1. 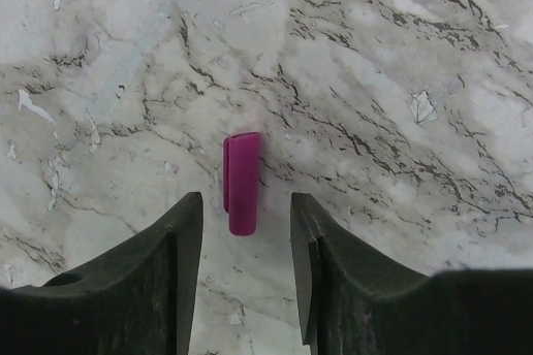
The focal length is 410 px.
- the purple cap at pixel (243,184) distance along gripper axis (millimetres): 8
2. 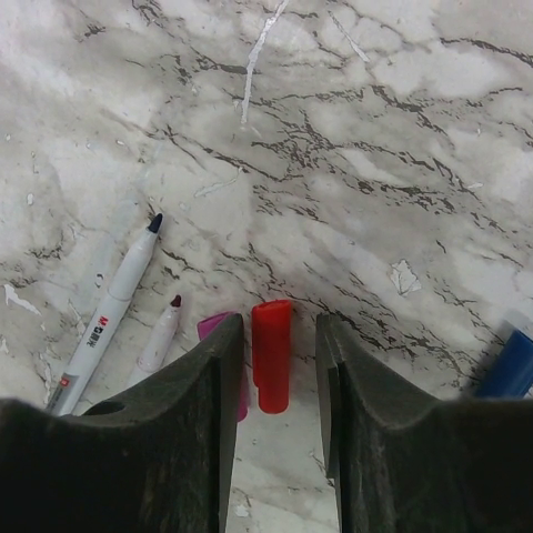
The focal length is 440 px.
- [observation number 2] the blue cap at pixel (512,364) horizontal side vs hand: right
